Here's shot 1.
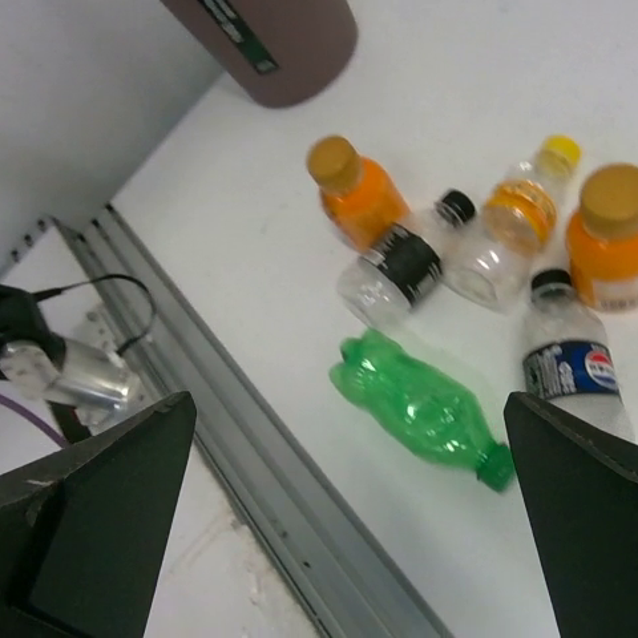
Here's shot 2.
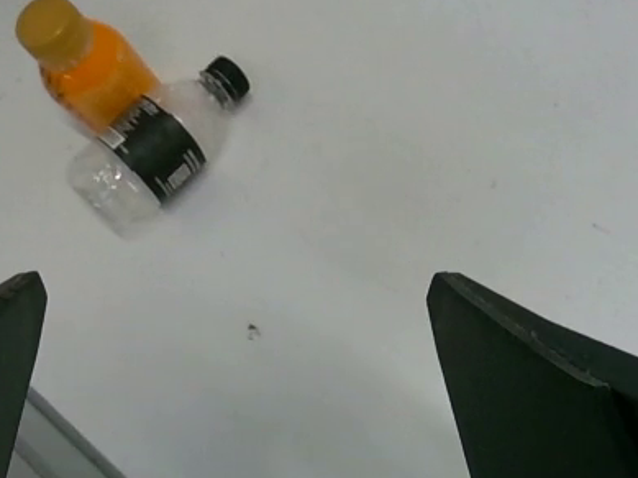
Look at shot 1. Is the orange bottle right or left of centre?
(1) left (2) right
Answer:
(2) right
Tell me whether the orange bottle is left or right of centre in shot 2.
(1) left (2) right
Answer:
(1) left
